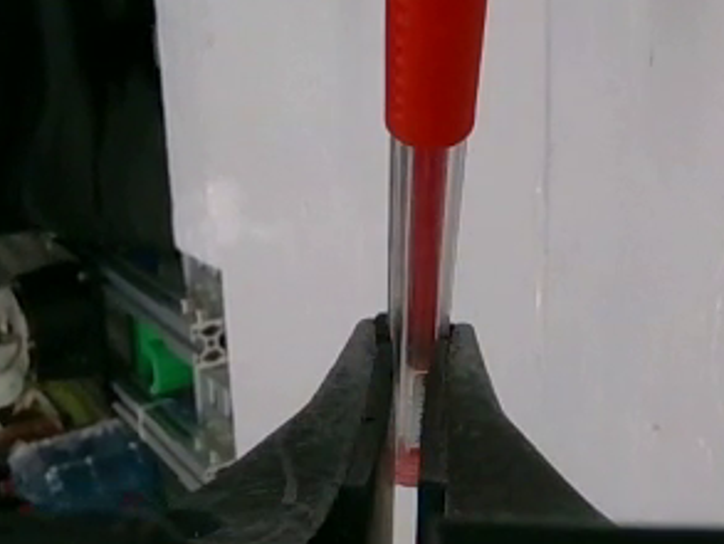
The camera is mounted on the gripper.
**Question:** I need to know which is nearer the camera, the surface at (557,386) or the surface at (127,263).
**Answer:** The surface at (557,386).

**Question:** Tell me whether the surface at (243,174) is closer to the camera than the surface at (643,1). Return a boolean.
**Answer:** False

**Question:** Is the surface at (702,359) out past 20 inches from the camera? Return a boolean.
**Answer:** False

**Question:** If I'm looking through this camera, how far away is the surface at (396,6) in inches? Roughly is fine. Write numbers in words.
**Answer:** Four inches.

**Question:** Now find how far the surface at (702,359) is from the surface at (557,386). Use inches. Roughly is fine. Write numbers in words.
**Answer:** Three inches.

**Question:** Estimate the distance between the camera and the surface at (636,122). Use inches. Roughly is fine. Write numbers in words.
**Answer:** Fourteen inches.

